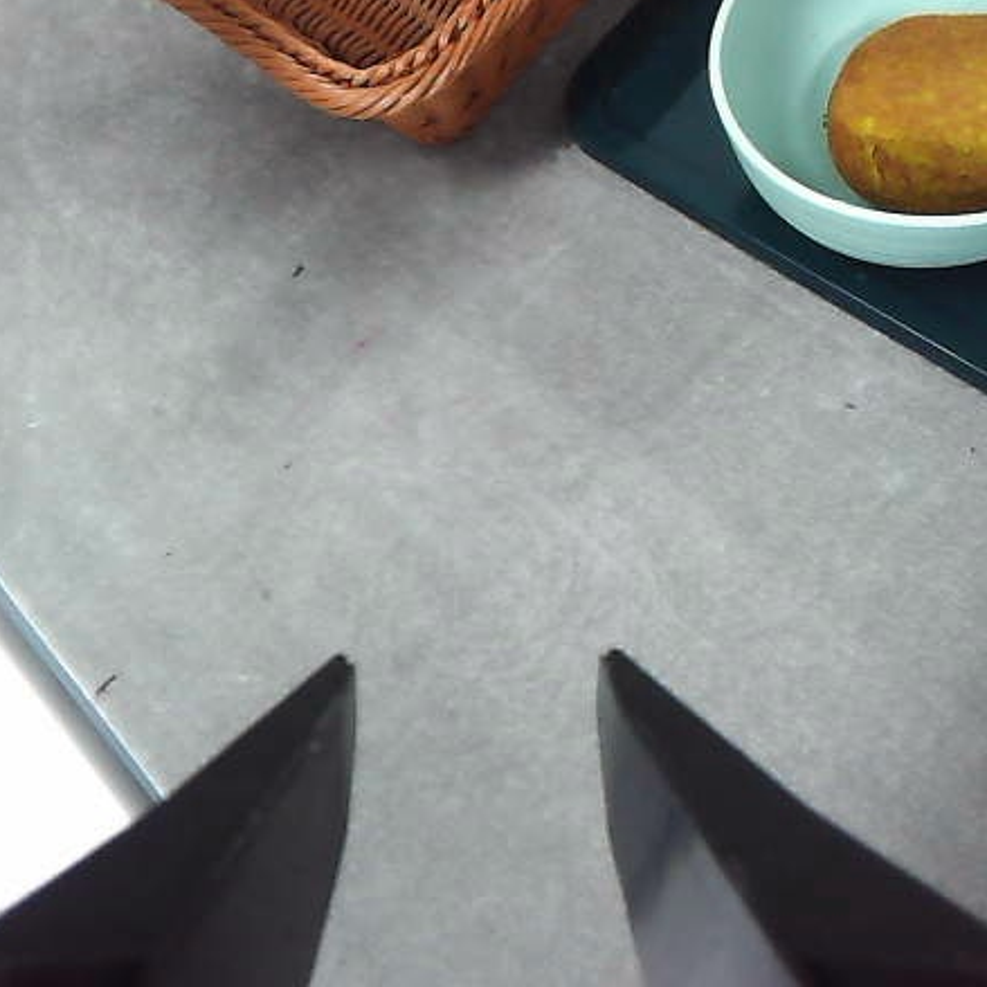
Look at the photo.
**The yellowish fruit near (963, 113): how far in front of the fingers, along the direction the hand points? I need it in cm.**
roughly 17.6 cm

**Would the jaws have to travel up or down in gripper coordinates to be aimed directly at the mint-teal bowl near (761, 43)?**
up

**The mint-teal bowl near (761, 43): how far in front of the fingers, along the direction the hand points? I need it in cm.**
roughly 21.7 cm

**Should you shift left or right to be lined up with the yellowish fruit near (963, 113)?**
right

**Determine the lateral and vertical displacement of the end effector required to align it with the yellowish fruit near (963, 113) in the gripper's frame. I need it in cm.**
right by 12.8 cm, up by 5.6 cm

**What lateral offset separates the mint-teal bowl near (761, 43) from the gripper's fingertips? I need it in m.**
right by 0.084 m

